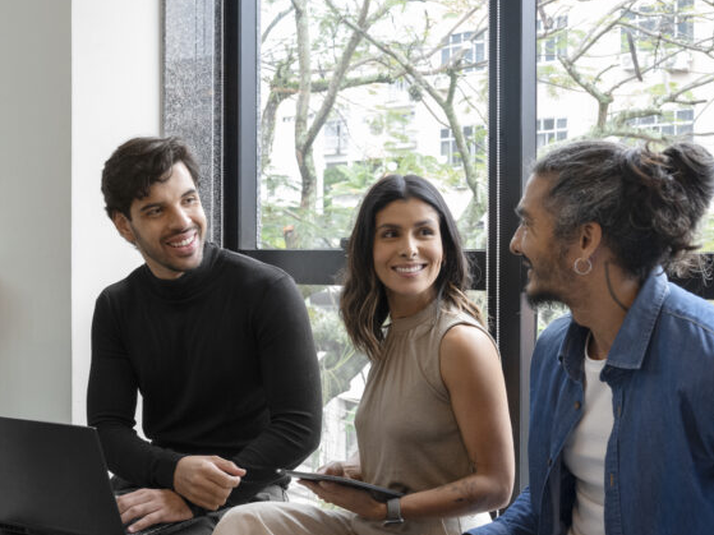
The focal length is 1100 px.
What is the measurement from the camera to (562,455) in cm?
166

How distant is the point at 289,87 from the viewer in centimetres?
293

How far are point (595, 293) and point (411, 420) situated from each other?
460 mm

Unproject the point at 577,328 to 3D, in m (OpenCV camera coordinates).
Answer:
(0.34, 0.10, 1.70)

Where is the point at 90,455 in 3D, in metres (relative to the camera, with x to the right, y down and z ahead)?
(-0.47, 0.33, 1.92)

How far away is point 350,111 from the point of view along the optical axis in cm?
277

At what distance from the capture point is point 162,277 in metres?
2.35

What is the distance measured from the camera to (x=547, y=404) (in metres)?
1.74

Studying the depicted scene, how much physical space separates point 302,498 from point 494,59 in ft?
3.73

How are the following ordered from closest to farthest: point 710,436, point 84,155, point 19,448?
point 710,436
point 19,448
point 84,155

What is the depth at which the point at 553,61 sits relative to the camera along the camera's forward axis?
235cm

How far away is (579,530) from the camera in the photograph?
5.45 ft

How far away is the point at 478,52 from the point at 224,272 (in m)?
0.76

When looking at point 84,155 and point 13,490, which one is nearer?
point 13,490

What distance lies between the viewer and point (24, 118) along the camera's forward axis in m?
2.85

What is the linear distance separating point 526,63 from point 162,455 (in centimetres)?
111

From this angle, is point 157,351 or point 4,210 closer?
point 157,351

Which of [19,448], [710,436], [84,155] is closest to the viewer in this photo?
[710,436]

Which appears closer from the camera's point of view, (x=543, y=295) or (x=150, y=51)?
(x=543, y=295)

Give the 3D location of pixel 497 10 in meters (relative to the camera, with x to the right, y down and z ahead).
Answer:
(0.30, -0.55, 2.40)

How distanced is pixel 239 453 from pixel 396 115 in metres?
0.94

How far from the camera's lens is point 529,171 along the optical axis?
7.68 ft

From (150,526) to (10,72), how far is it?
141 cm
